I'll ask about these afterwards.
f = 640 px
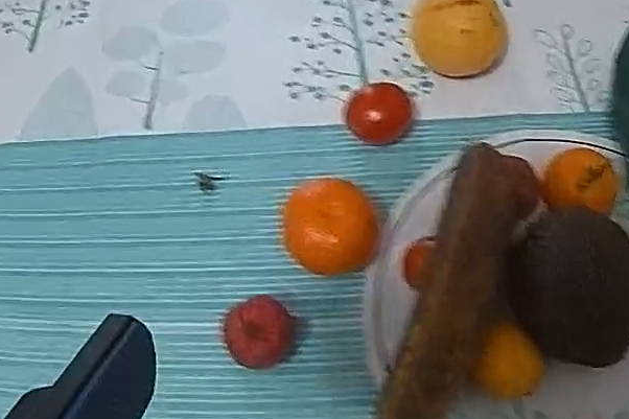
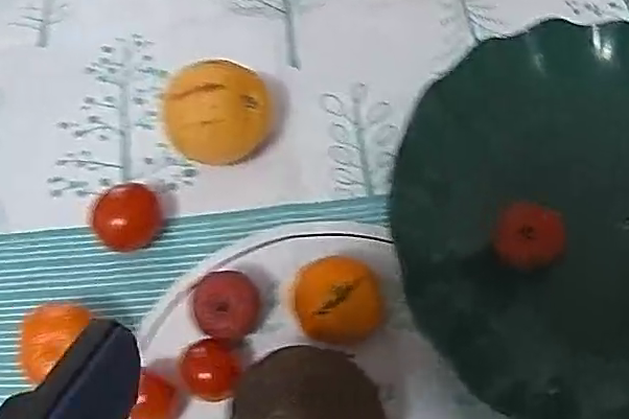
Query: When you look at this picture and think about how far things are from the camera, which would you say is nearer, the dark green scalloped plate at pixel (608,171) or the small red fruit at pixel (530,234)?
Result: The small red fruit
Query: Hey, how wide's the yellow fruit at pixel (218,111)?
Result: 6.0cm
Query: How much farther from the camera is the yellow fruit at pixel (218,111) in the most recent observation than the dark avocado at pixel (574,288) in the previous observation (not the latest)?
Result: 3.9cm
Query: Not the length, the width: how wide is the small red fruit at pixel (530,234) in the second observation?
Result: 3.3cm
